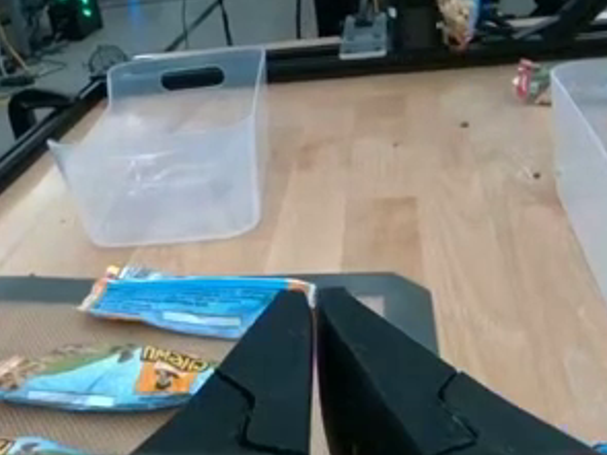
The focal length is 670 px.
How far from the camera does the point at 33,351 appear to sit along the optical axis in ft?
1.211

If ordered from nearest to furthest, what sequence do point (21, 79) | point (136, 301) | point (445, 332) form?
1. point (445, 332)
2. point (136, 301)
3. point (21, 79)

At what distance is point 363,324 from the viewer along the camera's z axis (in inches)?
3.60

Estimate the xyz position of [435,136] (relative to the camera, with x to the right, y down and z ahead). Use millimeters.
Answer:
(109, -76, 567)

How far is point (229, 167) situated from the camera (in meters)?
0.445

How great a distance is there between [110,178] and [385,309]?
0.675 feet

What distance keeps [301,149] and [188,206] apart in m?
0.150

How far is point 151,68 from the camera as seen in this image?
0.612 meters

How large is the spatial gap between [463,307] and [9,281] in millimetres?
292

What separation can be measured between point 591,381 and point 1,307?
13.20 inches

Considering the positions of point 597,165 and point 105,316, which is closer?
point 597,165

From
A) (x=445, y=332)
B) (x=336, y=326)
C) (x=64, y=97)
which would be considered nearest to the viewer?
(x=336, y=326)

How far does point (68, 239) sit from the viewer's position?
480 mm

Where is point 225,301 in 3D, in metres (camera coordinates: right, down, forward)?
(-0.044, 0.041, 0.371)

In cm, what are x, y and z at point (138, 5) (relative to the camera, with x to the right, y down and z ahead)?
(-122.3, -164.3, 475.5)

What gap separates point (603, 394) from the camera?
0.309 m

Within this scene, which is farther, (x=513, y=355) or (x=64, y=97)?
(x=64, y=97)

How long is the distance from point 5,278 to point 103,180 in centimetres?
9.5

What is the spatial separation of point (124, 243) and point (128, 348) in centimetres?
14.2

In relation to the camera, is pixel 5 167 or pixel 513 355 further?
pixel 5 167

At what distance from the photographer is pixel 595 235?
37.0 cm

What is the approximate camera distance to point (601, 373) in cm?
32.0

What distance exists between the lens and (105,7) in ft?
16.127
